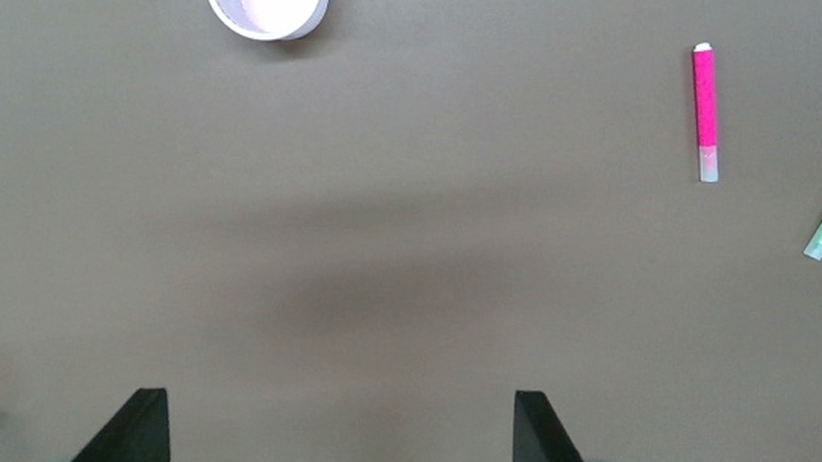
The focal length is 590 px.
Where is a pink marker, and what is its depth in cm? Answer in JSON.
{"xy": [703, 55], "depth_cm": 54.0}
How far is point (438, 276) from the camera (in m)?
0.591
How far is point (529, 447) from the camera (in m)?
0.134
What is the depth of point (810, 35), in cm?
54.3
